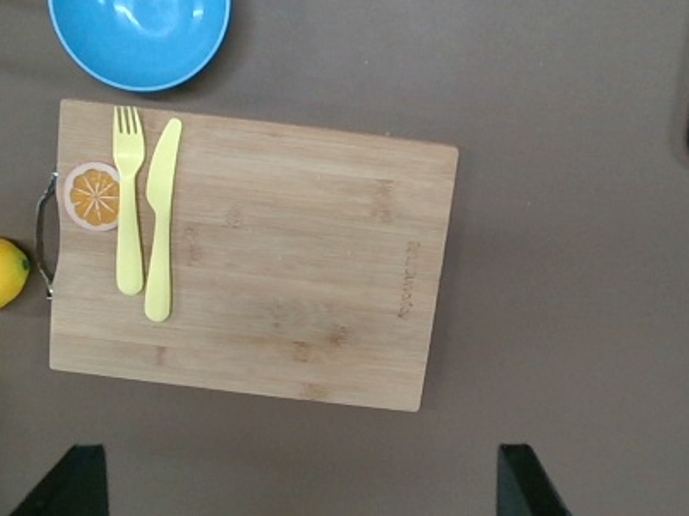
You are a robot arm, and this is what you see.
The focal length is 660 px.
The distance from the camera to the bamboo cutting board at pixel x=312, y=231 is 56.4 cm.
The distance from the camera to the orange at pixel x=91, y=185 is 55.2 cm.
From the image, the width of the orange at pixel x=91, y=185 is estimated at 4.7 cm.
